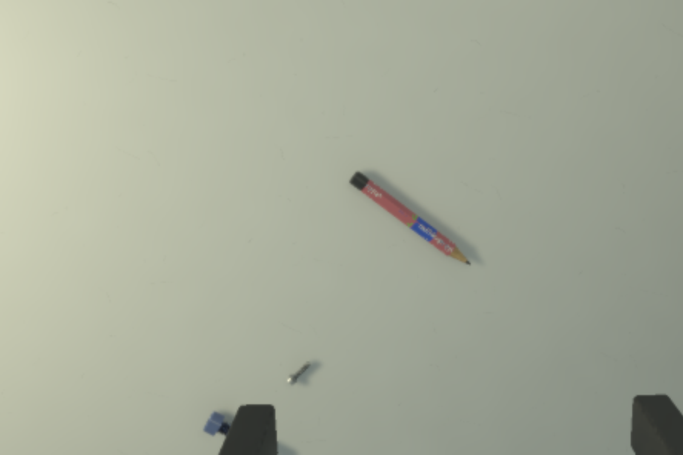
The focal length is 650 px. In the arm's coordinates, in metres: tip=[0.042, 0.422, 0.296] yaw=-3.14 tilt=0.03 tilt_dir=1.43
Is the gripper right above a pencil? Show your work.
Pencil: at (406, 215)
Where the gripper would land: (418, 155)
Offset right in the picture ≈ -0.008 m
Offset up in the picture ≈ -0.039 m
Picture right, in the arm's axes = (cos(yaw), sin(yaw)) = (cos(-3.14), sin(-3.14)) = (-1.000, -0.002)
Picture up, in the arm's axes = (-sin(yaw), cos(yaw)) = (0.002, -1.000)
Move = offset right × picture right + offset up × picture up = -0.008 × (-1.000, -0.002) + (-0.039) × (0.002, -1.000) = (0.008, 0.039) m
Target = tip + move = (0.042, 0.422) + (0.008, 0.039) = (0.050, 0.461) m
Distance to move = √(0.008² + 0.039²) = 0.040 m
Lined up (within 0.02 m)? 0.040 ≥ 0.02, so no
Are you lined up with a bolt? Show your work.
Bolt: at (297, 374)
Where the gripper would land: (418, 155)
Offset right in the picture ≈ -0.088 m
Offset up in the picture ≈ -0.157 m
Picture right, in the arm's axes = (cos(yaw), sin(yaw)) = (cos(-3.14), sin(-3.14)) = (-1.000, -0.002)
Picture up, in the arm's axes = (-sin(yaw), cos(yaw)) = (0.002, -1.000)
Move = offset right × picture right + offset up × picture up = -0.088 × (-1.000, -0.002) + (-0.157) × (0.002, -1.000) = (0.088, 0.157) m
Target = tip + move = (0.042, 0.422) + (0.088, 0.157) = (0.130, 0.579) m
Distance to move = √(0.088² + 0.157²) = 0.180 m
Lined up (within 0.02 m)? 0.180 ≥ 0.02, so no
